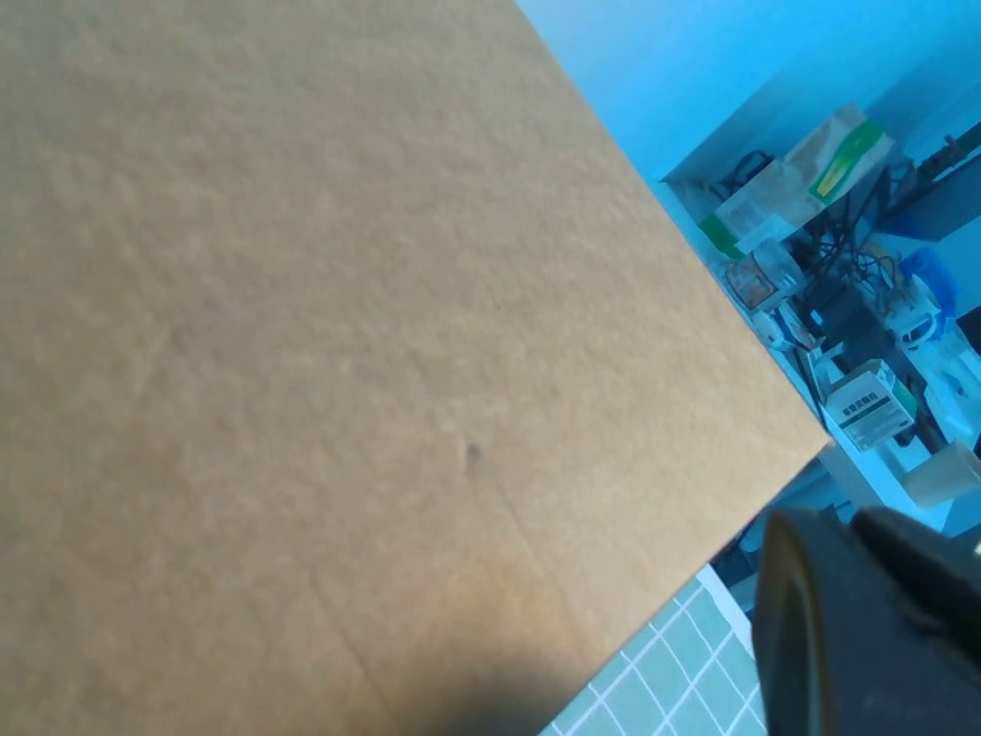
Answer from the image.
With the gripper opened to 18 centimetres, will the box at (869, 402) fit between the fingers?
Yes.
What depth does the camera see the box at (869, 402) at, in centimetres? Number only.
112.8
